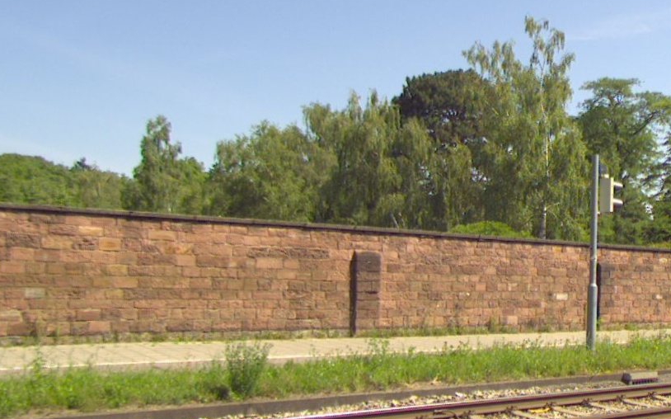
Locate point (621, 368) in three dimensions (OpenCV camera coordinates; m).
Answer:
(4.24, 2.26, 11.59)

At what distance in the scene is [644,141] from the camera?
7333cm

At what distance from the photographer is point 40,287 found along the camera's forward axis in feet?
44.2

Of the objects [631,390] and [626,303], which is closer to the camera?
[631,390]

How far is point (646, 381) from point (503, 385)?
8.75 ft

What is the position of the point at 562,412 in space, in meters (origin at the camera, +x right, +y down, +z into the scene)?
(2.61, 2.26, 9.09)

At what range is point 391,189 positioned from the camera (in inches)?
2014

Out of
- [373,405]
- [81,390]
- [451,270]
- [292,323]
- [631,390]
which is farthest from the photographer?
[451,270]

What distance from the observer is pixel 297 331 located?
50.6ft

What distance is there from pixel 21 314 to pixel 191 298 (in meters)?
2.55

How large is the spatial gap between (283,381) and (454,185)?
36.2 meters

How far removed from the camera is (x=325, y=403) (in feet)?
29.4

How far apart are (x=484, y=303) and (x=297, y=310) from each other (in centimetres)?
444

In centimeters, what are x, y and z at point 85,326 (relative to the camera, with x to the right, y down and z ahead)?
(-384, 179, 1373)

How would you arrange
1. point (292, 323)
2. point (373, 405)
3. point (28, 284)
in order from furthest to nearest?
point (292, 323) > point (28, 284) > point (373, 405)

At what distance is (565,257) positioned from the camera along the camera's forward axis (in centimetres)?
1891

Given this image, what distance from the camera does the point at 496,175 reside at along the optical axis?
38.3m

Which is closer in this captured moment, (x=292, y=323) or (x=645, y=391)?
(x=645, y=391)

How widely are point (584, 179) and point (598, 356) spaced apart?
33878 mm

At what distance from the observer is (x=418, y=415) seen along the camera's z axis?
28.1 feet

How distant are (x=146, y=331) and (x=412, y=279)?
5306mm

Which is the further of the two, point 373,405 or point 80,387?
point 373,405

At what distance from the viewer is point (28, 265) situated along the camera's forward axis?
13.4 m
